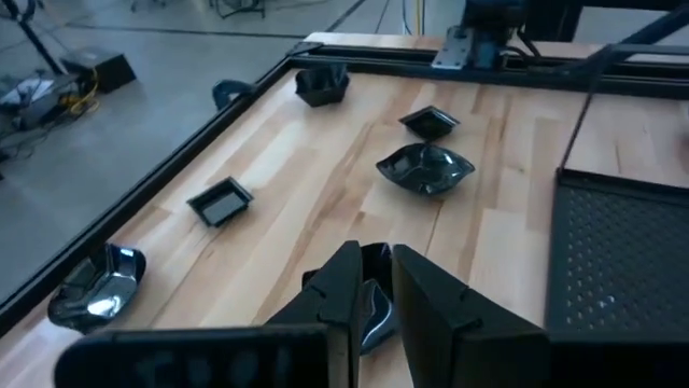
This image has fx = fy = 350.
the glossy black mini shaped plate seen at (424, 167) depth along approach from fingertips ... 30.1cm.
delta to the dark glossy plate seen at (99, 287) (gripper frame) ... 25.8cm to the left, 14.6cm down, 19.4cm forward.
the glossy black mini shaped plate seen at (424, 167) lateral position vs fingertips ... 7.9cm to the right.
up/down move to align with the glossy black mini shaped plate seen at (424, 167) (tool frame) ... 5.2cm down.
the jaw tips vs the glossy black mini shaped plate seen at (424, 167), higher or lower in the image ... Lower.
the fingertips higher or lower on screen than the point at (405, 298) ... Higher.
